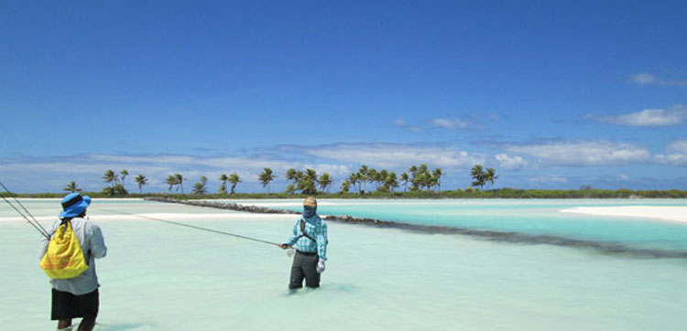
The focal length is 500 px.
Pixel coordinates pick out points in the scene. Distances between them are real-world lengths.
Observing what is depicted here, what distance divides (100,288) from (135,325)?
9.35 feet

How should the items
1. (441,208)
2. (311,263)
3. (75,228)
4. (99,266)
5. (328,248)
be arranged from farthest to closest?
(441,208) > (328,248) > (99,266) > (311,263) > (75,228)

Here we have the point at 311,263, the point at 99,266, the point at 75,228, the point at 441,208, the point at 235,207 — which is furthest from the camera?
the point at 441,208

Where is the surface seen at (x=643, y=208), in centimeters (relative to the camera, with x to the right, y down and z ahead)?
(2748, 390, 4575)

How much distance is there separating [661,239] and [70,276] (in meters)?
21.4

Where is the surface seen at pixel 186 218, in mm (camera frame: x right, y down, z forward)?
(-9599, 3218, 30516)

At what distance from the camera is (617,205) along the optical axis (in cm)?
5912

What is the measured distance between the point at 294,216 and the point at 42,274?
73.0 feet

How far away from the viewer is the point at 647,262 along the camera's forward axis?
13453 millimetres

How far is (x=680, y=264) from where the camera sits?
13.1 m

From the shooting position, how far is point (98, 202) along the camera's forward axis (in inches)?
2842

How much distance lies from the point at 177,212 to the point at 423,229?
72.6 feet

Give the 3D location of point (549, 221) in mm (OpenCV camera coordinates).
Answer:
(12449, 3410, 30234)

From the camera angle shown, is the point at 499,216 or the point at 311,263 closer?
the point at 311,263

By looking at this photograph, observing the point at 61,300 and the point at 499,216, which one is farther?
the point at 499,216

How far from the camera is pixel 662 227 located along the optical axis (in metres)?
25.5

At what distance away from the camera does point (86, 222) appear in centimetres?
527

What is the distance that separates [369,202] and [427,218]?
1754 inches

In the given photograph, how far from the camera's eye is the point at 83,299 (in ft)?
17.8

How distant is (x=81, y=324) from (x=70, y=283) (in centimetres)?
60

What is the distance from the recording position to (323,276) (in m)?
10.7

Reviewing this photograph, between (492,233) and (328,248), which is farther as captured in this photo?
(492,233)

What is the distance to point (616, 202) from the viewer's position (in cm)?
7244
